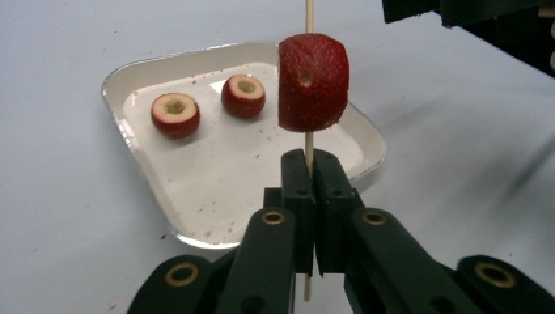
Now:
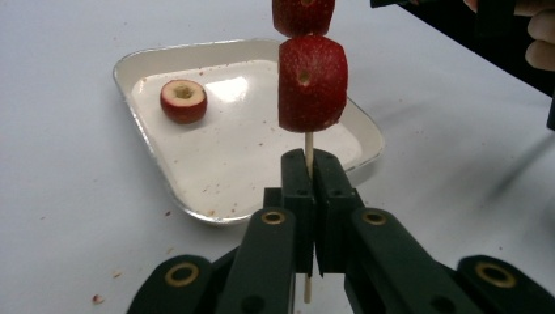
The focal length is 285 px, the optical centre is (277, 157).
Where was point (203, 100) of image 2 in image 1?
[196, 113]
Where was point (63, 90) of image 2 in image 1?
[52, 110]
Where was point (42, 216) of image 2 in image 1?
[32, 248]
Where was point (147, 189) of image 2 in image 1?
[140, 211]
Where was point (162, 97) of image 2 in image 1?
[153, 113]
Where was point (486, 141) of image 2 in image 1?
[495, 138]
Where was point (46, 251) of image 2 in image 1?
[37, 286]
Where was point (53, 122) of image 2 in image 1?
[42, 145]
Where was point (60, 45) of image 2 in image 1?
[49, 60]
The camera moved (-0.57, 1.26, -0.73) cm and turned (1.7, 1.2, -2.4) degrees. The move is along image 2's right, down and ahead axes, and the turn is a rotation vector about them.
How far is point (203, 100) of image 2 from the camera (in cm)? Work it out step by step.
In image 1: (196, 113)
Lens distortion: small
Corrected for the turn = (196, 113) rotated by (-1.7, -1.2, 2.4) degrees = (192, 118)
Parallax in y = 118 - 100 = 18 px
Pixels from centre = 118 - 157 = -39 px
Depth = (focal length * move down - pixels from centre * move ahead) / parallax = (285 * 1.26 - (-39) * (-0.73)) / 18 = (359.1 - 28.47) / 18 = 330.63 / 18 = 18.4 cm
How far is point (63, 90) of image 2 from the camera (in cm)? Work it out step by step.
In image 1: (52, 110)
Lens distortion: small
Corrected for the turn = (52, 110) rotated by (-1.7, -1.2, 2.4) degrees = (45, 108)
Parallax in x = 45 - 63 = -18 px
Pixels from centre = 45 - 277 = -232 px
Depth = (focal length * move right - pixels from centre * move ahead) / parallax = (285 * (-0.57) - (-232) * (-0.73)) / (-18) = (-162.45 - 169.36) / (-18) = -331.81 / (-18) = 18.4 cm
